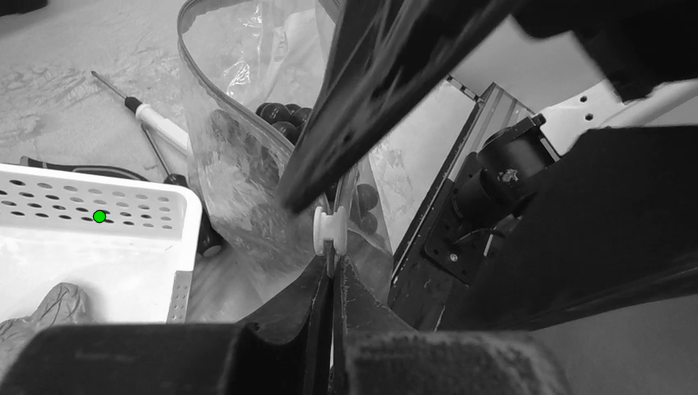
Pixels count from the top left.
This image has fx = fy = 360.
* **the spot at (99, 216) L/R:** left
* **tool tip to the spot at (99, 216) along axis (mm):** 98
